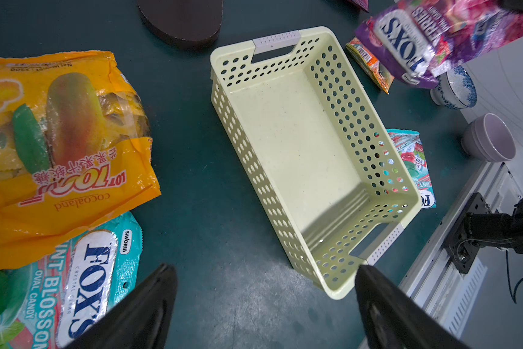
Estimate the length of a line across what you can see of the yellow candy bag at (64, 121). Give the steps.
True span ≈ 17.2 cm
Endpoints: (61, 53), (71, 238)
Span in the image = √((71 − 61)² + (238 − 53)²) = 185 px
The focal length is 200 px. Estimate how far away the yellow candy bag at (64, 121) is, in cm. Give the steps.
Depth = focal length × true span ÷ span in the image = 200 × 17.2 ÷ 185 = 18.6 cm
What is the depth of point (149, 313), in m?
0.076
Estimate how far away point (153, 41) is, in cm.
28.9
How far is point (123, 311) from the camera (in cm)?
6.7
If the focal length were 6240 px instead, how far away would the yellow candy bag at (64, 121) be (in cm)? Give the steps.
Depth = focal length × true span ÷ span in the image = 6240 × 17.2 ÷ 185 = 580.2 cm
